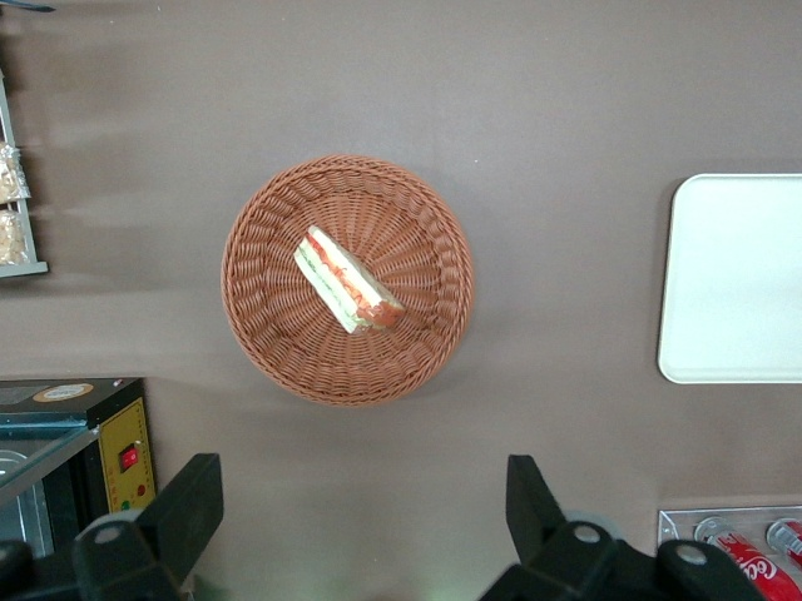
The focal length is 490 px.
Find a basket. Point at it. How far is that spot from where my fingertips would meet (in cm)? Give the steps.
Where the fingertips would meet: pixel (368, 462), depth ≈ 16.3 cm
Basket: pixel (374, 207), depth ≈ 58.7 cm
Forward = object depth - fingertip depth = 58.7 - 16.3 = 42.4 cm
Right of the fingertips ≈ -2.5 cm
Down from the fingertips ≈ -17.3 cm
Straight-line distance = √(forward² + right² + down²) = √(42.4² + (-2.5)² + (-17.3)²) = 45.9 cm
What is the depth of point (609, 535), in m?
0.103
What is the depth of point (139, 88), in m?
0.574
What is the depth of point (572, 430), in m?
0.649
